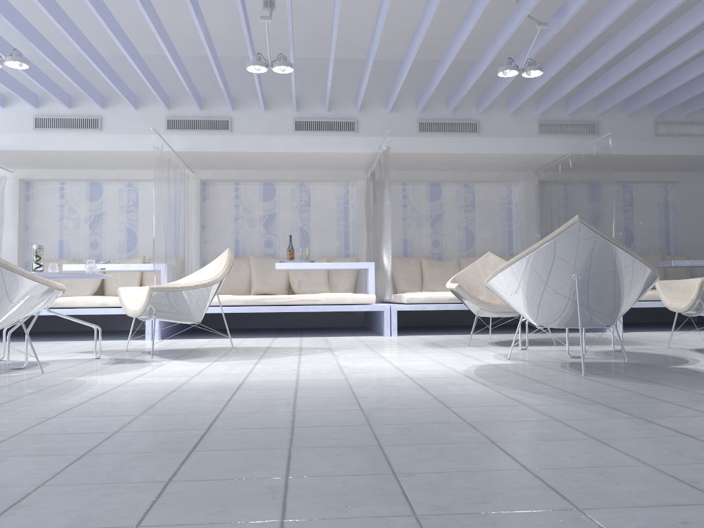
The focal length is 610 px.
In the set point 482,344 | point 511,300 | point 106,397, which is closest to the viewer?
point 106,397

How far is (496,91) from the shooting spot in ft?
20.6

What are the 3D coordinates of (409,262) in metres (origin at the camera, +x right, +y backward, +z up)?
(0.73, -7.79, 0.02)

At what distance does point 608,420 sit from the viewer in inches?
72.1

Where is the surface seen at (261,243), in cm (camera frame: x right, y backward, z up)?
(-117, -792, 26)

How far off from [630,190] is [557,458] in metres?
7.82

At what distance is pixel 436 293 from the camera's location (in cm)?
603

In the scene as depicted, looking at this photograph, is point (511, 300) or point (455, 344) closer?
point (511, 300)

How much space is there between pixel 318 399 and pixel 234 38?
16.7ft

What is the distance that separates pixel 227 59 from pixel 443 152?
104 inches

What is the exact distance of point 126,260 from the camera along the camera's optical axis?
753 cm

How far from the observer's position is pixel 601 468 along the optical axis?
52.3 inches

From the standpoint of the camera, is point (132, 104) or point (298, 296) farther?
point (132, 104)

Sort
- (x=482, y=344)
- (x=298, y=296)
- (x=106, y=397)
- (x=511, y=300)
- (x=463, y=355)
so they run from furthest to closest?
(x=298, y=296)
(x=482, y=344)
(x=463, y=355)
(x=511, y=300)
(x=106, y=397)

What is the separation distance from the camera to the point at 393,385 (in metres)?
2.60

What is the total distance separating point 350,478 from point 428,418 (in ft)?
2.17

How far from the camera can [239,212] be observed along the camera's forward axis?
312 inches

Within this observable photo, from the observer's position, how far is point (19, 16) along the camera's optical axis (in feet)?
15.5

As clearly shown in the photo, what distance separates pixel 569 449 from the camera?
1.49 metres

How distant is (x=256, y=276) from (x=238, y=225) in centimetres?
83

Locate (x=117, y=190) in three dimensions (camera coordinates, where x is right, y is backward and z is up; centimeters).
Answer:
(-301, -782, 95)

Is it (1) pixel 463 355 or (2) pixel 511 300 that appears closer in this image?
(2) pixel 511 300

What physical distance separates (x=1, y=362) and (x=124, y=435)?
2.55 metres
